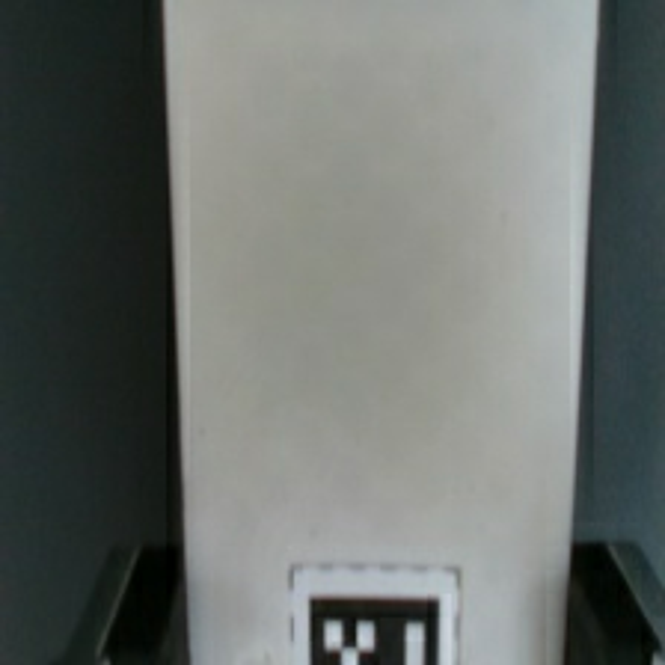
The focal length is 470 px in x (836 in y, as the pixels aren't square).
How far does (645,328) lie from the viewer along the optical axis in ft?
0.388

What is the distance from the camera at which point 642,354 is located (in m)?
0.119

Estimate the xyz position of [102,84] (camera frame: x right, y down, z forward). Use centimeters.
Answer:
(-5.8, -3.4, 11.7)

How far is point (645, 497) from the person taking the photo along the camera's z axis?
122mm

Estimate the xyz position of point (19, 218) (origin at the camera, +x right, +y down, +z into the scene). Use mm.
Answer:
(-80, -16, 119)

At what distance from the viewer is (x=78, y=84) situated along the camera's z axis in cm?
11.7

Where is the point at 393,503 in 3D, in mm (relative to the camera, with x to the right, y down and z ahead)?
(8, 15, 70)

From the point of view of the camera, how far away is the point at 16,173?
0.118m

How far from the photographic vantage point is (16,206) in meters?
0.119

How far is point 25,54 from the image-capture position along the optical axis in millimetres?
116

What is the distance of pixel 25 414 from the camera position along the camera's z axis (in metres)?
0.124

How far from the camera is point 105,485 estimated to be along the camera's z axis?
12.6 cm
